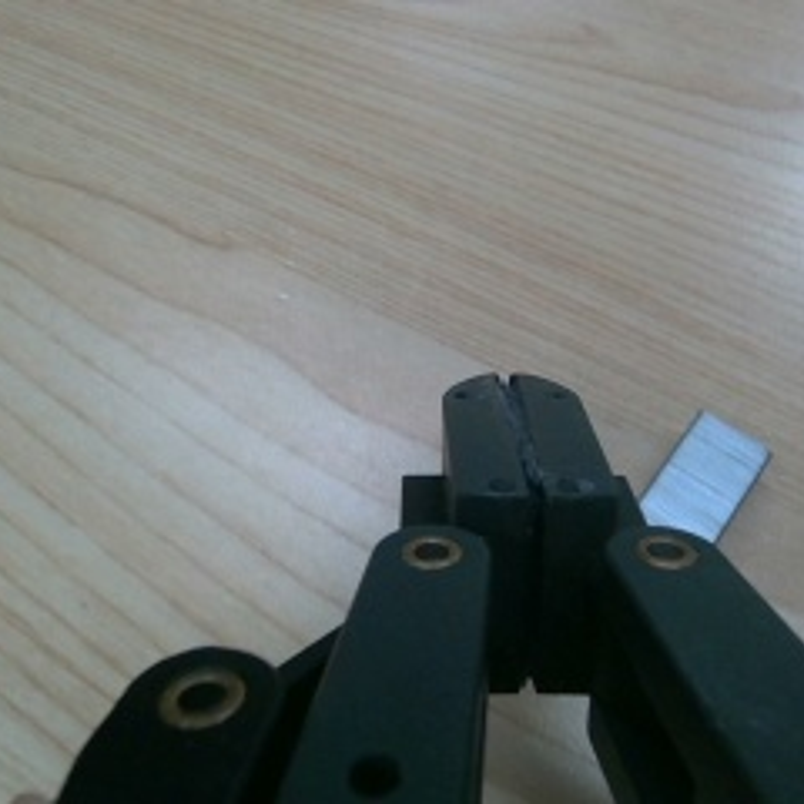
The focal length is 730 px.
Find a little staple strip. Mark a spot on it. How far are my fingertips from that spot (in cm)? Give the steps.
Where the fingertips would meet: at (505, 444), depth ~ 11.2 cm
Little staple strip: at (708, 480), depth ~ 11.1 cm
Forward = object depth - fingertip depth = 11.1 - 11.2 = -0.1 cm
Right of the fingertips ~ 3.1 cm
Down from the fingertips ~ 0.6 cm
Distance = sqrt(forward**2 + right**2 + down**2) = sqrt((-0.1)**2 + 3.1**2 + 0.6**2) = 3.2 cm
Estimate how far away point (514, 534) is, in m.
0.079
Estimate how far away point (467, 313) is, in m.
0.136
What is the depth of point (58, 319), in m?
0.138
